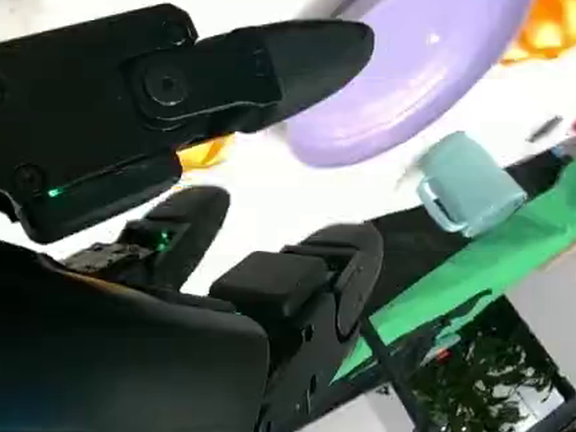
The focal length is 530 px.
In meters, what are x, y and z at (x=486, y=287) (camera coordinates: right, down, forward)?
(0.404, 0.146, 1.078)

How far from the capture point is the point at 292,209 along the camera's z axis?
0.508 m

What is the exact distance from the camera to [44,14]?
8.40 inches

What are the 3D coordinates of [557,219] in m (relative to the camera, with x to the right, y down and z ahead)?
(0.525, 0.006, 1.030)

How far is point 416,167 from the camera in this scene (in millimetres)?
588

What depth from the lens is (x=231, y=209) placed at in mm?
444

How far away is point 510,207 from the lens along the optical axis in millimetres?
553

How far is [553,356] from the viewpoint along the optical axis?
7.902 feet

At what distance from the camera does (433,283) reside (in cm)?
92.3

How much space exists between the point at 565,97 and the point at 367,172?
0.305m

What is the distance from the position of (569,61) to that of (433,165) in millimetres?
178

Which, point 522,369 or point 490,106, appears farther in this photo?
point 522,369

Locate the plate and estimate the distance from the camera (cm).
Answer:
(439, 47), 39.0 cm

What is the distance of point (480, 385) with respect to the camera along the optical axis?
3.643 meters

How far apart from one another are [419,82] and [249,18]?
0.187 m

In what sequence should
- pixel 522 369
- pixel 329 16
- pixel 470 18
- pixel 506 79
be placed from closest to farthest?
pixel 329 16, pixel 470 18, pixel 506 79, pixel 522 369

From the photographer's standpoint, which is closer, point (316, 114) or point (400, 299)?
point (316, 114)

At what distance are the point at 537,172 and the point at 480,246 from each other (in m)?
0.200
